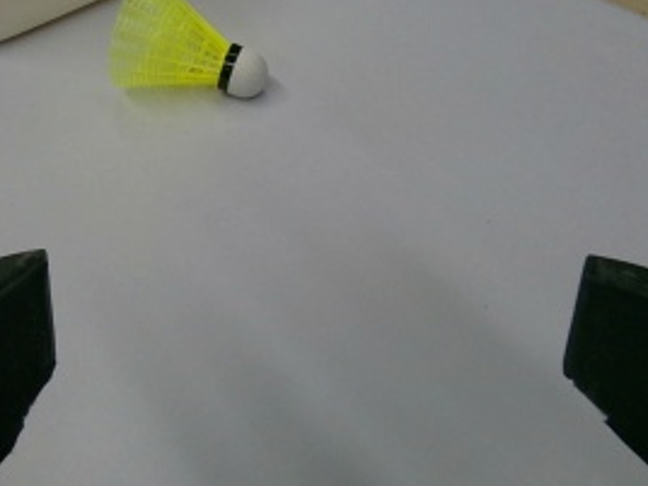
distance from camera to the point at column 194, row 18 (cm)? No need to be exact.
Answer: 27
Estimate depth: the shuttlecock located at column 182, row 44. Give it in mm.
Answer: 268
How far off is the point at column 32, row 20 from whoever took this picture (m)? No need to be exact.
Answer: 0.31
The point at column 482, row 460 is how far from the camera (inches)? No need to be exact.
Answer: 7
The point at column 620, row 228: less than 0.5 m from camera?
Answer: Yes
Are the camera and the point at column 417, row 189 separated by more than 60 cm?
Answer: No
